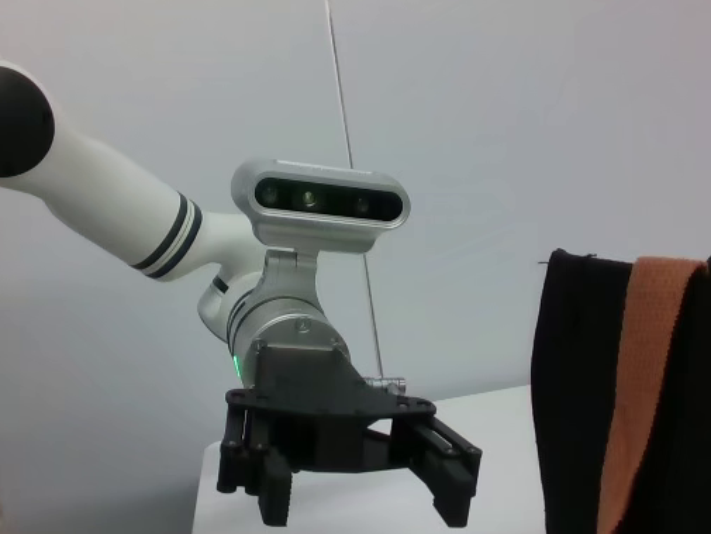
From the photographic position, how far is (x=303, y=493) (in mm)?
705

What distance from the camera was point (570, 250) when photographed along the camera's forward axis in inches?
35.15

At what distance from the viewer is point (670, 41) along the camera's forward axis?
34.67 inches

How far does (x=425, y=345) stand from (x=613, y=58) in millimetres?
347

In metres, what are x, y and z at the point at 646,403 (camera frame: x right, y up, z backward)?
(0.106, -0.050, -0.312)

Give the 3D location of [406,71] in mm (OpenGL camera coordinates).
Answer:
(50, 194, -850)

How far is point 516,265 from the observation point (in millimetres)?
886

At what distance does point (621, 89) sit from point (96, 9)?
0.521 meters

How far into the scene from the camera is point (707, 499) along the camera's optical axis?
0.967 feet

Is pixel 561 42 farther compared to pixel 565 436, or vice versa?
pixel 561 42

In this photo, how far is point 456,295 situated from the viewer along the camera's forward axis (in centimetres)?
88.2

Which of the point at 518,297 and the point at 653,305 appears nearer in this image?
the point at 653,305

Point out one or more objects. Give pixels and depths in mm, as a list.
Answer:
- bag (673,438): 305 mm

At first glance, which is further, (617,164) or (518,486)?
(617,164)

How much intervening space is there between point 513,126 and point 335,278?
23.6 centimetres

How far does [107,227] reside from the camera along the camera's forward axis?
0.557 metres

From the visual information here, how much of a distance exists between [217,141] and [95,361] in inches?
9.93

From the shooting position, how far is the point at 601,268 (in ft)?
1.096
